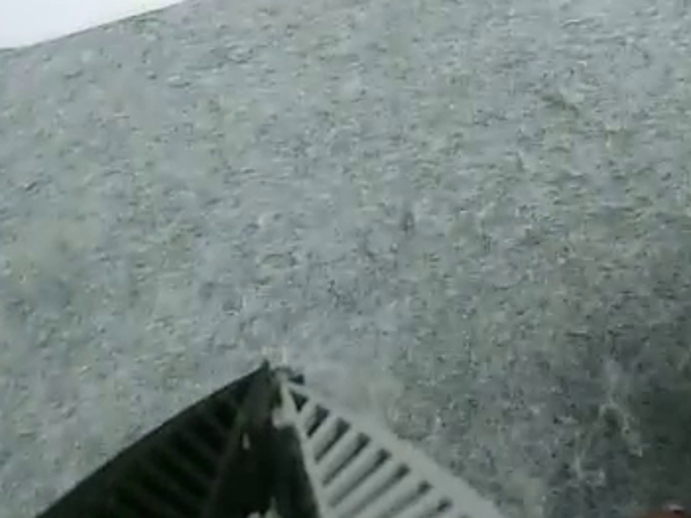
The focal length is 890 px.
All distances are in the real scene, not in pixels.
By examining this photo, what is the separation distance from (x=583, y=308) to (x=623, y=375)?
25 millimetres

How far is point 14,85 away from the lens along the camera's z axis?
1.305 ft

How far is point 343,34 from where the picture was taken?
1.232ft

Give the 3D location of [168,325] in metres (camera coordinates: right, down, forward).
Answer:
(-0.054, 0.021, 0.271)

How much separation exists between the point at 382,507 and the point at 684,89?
247mm

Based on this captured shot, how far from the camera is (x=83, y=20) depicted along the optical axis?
1.397 feet

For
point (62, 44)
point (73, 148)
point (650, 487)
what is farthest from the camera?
point (62, 44)

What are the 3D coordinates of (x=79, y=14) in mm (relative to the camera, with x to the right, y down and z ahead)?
(-128, -117, 424)

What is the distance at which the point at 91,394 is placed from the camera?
0.841ft

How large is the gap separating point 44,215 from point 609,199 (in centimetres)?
19.8

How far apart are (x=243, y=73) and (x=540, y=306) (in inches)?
7.00

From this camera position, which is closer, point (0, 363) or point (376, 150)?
point (0, 363)

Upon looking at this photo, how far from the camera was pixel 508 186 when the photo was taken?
28.7 cm

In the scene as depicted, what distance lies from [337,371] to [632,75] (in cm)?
15.8

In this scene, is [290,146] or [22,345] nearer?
[22,345]

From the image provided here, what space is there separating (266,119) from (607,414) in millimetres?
179

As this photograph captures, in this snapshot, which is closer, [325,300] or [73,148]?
[325,300]

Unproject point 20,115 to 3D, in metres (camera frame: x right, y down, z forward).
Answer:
(-0.140, -0.062, 0.379)

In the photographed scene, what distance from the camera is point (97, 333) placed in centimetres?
27.4

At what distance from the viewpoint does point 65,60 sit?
1.331ft

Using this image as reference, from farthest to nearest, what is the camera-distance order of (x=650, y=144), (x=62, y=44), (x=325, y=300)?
1. (x=62, y=44)
2. (x=650, y=144)
3. (x=325, y=300)

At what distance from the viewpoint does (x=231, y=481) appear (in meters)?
0.11

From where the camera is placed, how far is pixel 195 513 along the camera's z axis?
0.10 m
